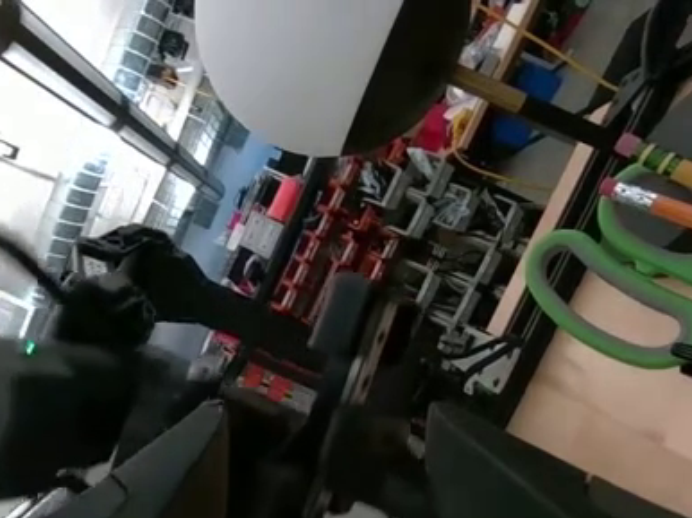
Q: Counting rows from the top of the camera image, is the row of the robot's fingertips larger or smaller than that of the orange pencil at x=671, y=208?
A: larger
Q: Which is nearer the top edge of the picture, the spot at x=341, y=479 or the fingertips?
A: the fingertips
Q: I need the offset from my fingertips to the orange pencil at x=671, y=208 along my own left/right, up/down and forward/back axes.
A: right by 13.2 centimetres, up by 2.3 centimetres and forward by 11.1 centimetres
